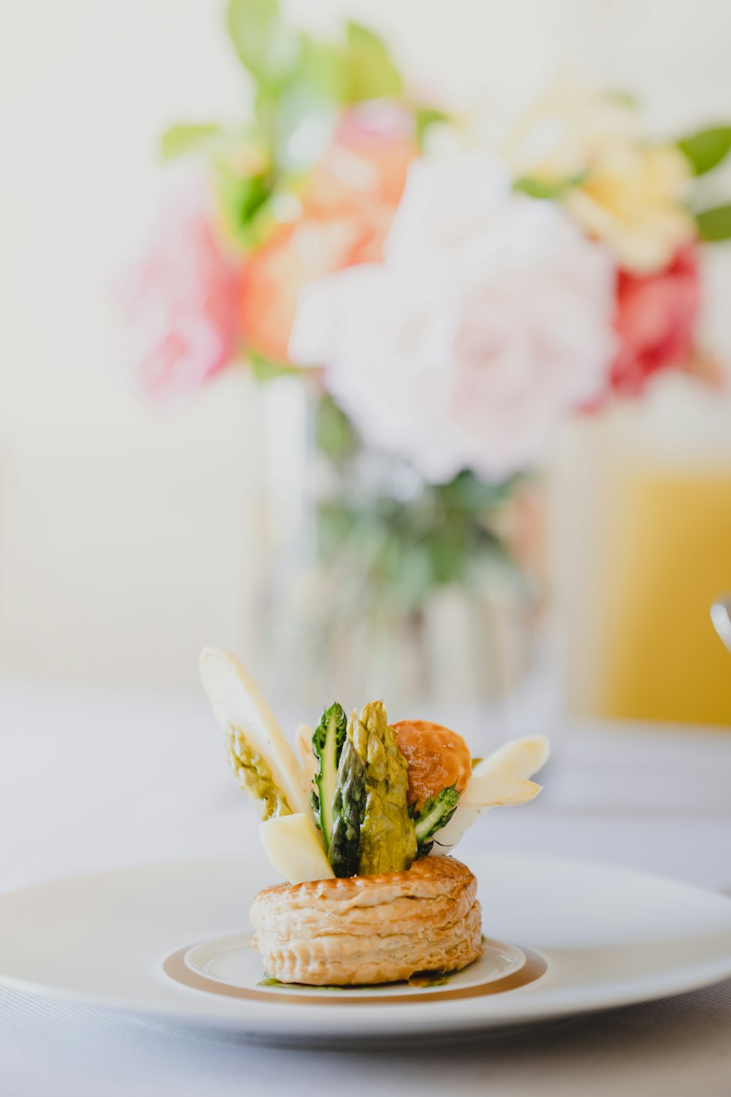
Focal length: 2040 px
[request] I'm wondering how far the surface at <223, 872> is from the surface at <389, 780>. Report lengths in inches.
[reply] 5.2in.
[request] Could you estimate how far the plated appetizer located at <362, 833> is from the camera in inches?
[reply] 24.9in.
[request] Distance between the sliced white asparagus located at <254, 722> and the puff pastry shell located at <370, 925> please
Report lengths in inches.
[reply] 3.5in.
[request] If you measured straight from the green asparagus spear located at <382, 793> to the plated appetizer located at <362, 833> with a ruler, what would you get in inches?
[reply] 0.6in.
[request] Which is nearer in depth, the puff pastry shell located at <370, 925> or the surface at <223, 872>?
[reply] The puff pastry shell located at <370, 925>.
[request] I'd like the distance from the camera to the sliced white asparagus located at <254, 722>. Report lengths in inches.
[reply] 26.1in.
